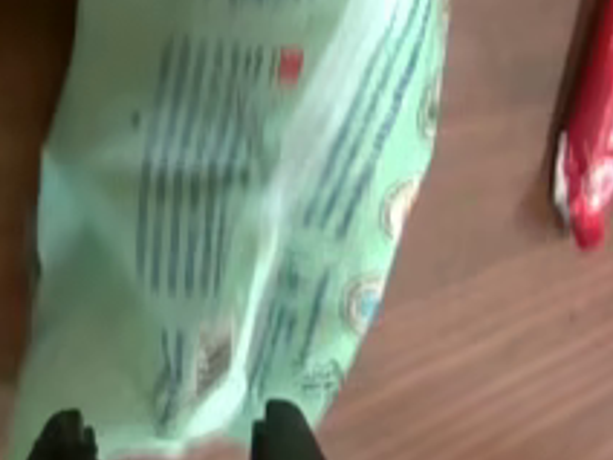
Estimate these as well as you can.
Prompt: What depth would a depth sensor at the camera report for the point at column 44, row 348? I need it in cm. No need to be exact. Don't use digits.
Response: fifteen centimetres

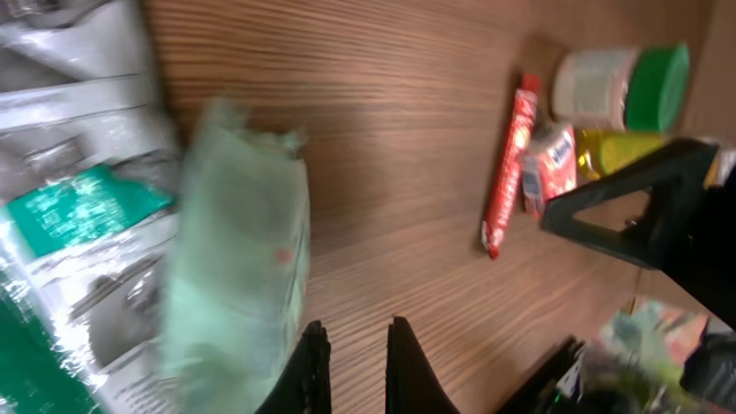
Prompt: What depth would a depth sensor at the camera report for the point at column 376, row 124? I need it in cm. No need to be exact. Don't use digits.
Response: twenty-one centimetres

